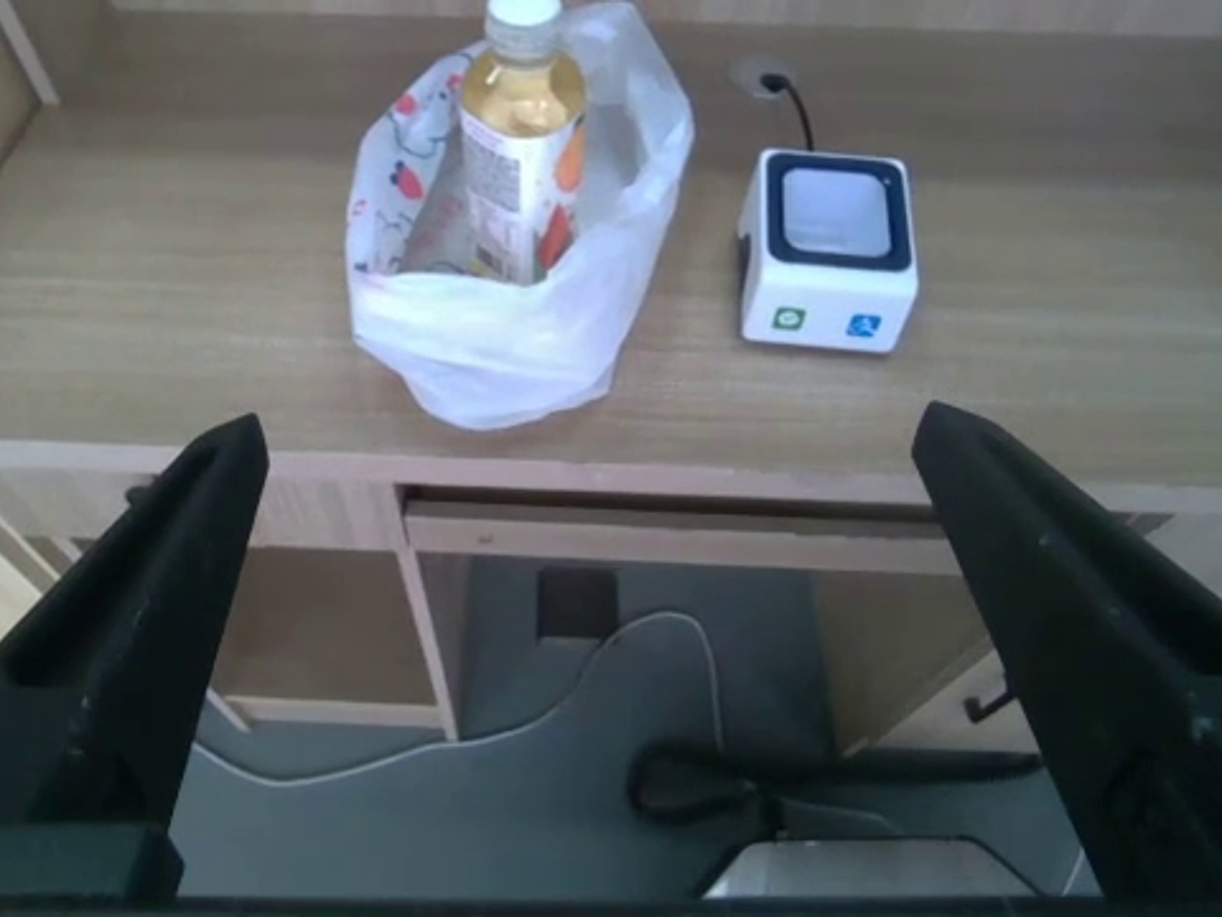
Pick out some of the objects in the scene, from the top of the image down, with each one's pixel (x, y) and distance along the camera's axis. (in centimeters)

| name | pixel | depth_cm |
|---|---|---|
| white box | [828, 245] | 48.7 |
| white plastic bag | [482, 355] | 44.1 |

